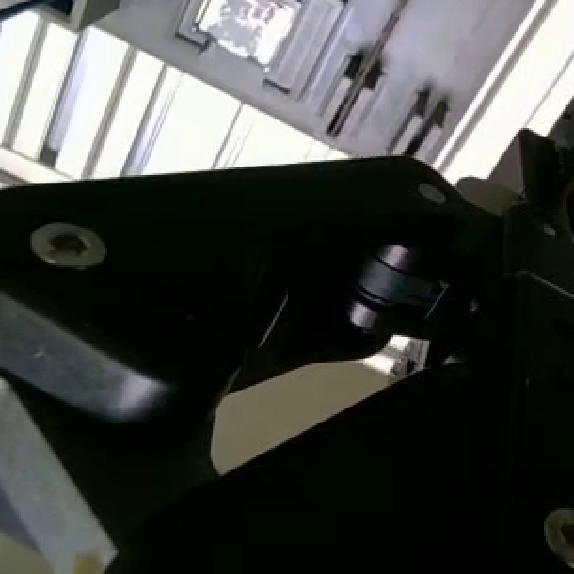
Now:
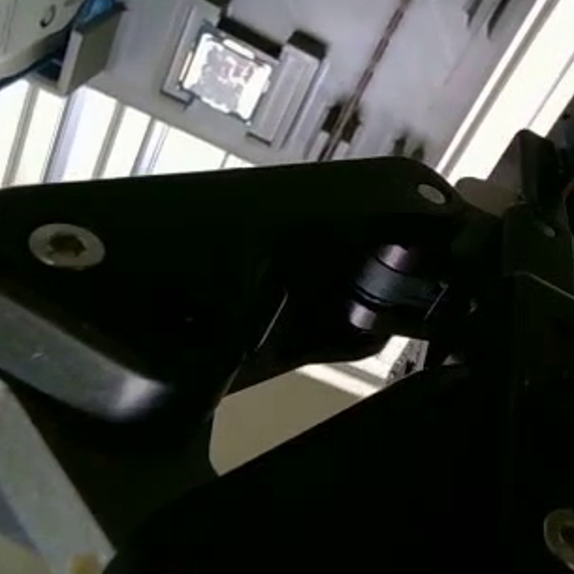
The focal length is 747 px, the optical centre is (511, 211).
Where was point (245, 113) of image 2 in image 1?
[264, 58]
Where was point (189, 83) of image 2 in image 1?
[206, 25]
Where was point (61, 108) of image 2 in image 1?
[71, 46]
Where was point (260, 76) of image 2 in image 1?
[281, 18]
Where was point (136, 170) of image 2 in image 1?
[146, 120]
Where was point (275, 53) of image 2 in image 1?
out of view
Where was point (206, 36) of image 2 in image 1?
out of view
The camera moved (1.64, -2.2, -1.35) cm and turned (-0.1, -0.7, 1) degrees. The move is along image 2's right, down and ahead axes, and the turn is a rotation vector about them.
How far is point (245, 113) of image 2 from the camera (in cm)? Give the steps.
Match in image 1: (264, 58)
Lens distortion: small
Corrected for the turn = (264, 58) rotated by (0.1, 0.7, -1) degrees = (271, 61)
Shift in y = 61 - 113 = -52 px
Pixels from centre = 61 - 211 = -150 px
Depth = (focal length * move down - pixels from centre * move ahead) / shift = (747 * (-2.2) - (-150) * (-1.35)) / (-52) = (-1643.4 - 202.5) / (-52) = -1845.9 / (-52) = 35.5 cm
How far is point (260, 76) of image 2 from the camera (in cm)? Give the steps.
Match in image 1: (281, 18)
Lens distortion: small
Corrected for the turn = (281, 18) rotated by (0.1, 0.7, -1) degrees = (288, 21)
Shift in y = 21 - 76 = -55 px
Pixels from centre = 21 - 211 = -190 px
Depth = (focal length * move down - pixels from centre * move ahead) / shift = (747 * (-2.2) - (-190) * (-1.35)) / (-55) = (-1643.4 - 256.5) / (-55) = -1899.9 / (-55) = 34.5 cm
